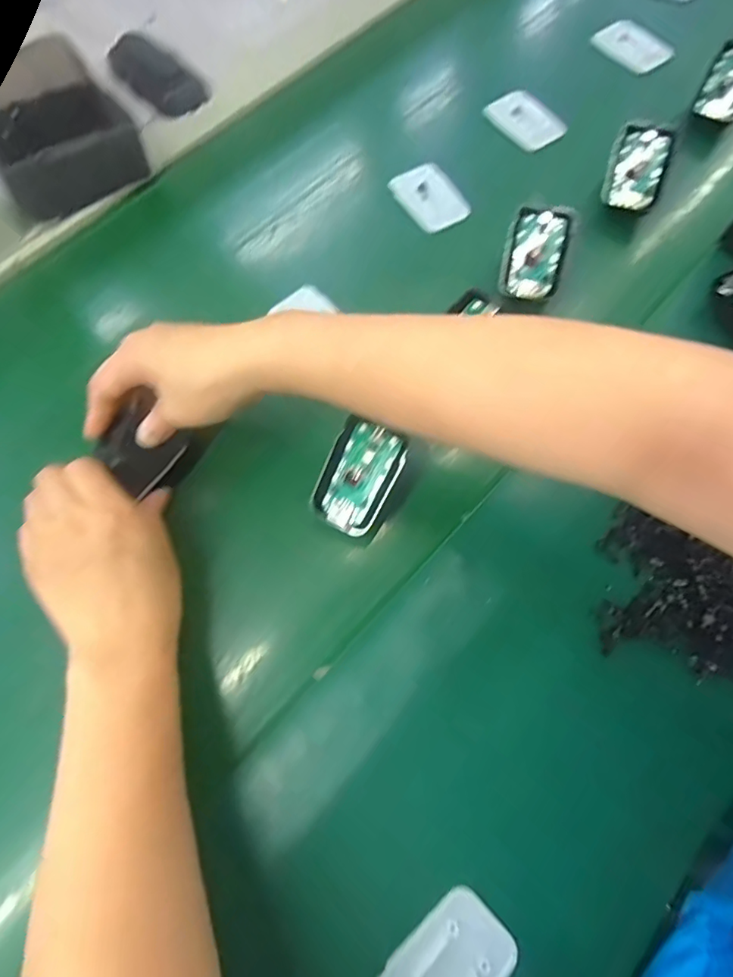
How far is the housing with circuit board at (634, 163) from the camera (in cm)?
42.0
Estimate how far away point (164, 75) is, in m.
0.475
